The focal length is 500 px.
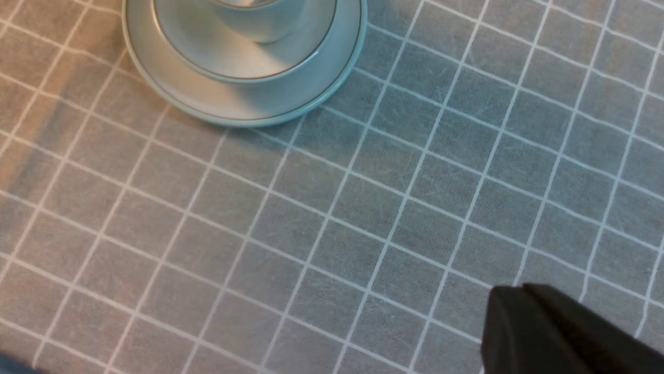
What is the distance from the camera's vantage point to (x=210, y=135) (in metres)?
0.379

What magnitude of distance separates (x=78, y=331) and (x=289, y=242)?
15.7 cm

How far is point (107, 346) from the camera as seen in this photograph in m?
0.347

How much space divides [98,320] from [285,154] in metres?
0.176

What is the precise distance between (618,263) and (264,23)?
0.310 m

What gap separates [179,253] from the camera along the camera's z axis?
0.361 m

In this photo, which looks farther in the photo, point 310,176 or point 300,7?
point 310,176

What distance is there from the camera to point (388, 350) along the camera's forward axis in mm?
354

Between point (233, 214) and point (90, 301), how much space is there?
114 millimetres

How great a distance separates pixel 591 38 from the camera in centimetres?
40.9

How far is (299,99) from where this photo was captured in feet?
1.219

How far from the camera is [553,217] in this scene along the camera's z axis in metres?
0.378

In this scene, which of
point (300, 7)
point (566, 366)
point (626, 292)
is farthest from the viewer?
point (626, 292)

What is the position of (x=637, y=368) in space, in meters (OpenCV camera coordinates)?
(0.047, 0.028, 0.076)

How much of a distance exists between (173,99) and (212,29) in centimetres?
5.7

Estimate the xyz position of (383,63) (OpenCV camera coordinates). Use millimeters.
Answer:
(41, -98, 398)

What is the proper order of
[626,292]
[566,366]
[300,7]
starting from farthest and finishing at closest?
[626,292] → [300,7] → [566,366]

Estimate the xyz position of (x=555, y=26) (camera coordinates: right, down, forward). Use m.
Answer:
(0.184, -0.131, 0.410)

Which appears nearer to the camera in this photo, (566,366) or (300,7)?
(566,366)

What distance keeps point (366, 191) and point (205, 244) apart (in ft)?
0.411

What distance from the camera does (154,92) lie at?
0.383 metres

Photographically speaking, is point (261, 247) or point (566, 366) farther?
point (261, 247)

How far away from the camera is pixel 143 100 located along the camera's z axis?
38.1 cm
